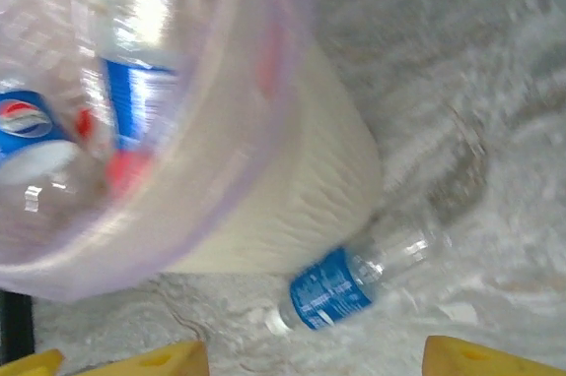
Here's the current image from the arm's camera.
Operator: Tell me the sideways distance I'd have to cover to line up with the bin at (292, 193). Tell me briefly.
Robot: Around 14 mm left.
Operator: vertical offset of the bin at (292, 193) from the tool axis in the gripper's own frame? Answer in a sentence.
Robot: Shift 27 mm down.
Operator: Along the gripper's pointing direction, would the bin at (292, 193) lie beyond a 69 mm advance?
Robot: Yep
